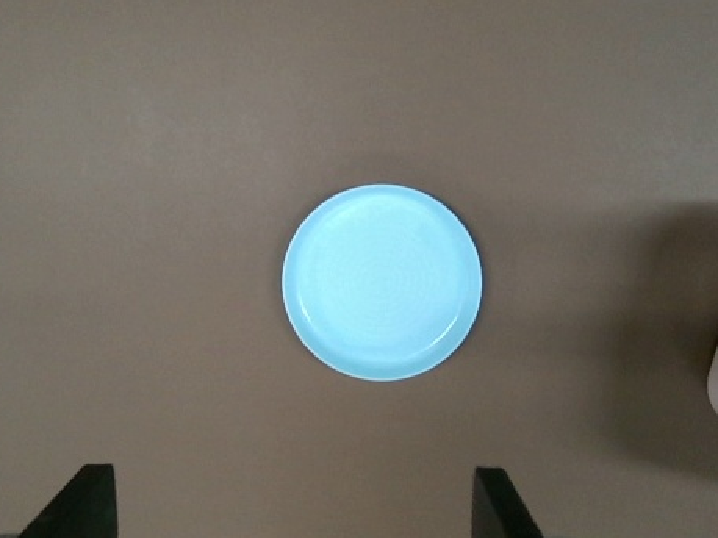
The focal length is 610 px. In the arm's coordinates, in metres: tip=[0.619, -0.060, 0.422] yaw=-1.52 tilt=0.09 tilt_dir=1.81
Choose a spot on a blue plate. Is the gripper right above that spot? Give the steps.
Blue plate: pixel (380, 274)
Spot straight below the gripper: (362, 290)
Error right in the picture ~ 0.017 m
Error up in the picture ~ 0.015 m
Picture right, in the arm's axes = (cos(yaw), sin(yaw)) = (cos(-1.52), sin(-1.52)) = (0.051, -0.999)
Picture up, in the arm's axes = (-sin(yaw), cos(yaw)) = (0.999, 0.051)
Move = error right * picture right + error up * picture up = 0.017 * (0.051, -0.999) + 0.015 * (0.999, 0.051) = (0.016, -0.016) m
Target = tip + move = (0.619, -0.060) + (0.016, -0.016) = (0.635, -0.076) m
Distance to move = sqrt(0.016**2 + (-0.016)**2) = 0.023 m
Lined up (within 0.02 m)? 0.023 >= 0.02, so no
